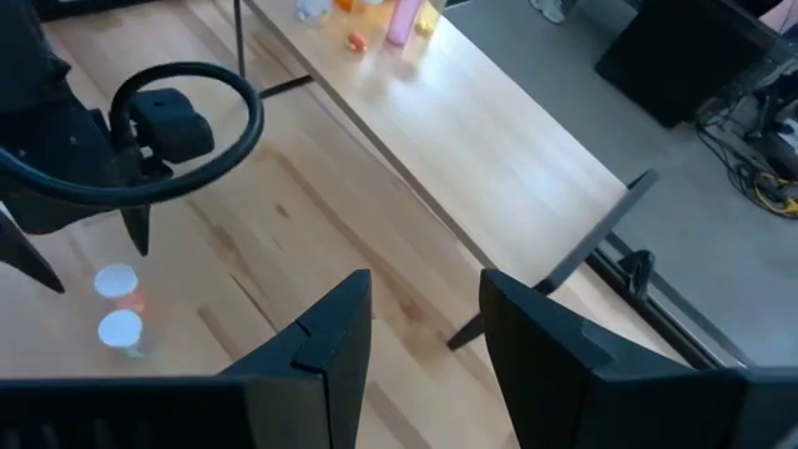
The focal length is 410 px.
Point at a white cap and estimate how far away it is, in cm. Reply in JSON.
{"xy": [115, 280], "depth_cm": 30.6}
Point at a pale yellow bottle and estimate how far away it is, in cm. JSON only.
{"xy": [428, 20], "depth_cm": 43.4}
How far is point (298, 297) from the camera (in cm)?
40.3
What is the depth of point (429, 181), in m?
0.34
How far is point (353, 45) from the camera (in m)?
0.39
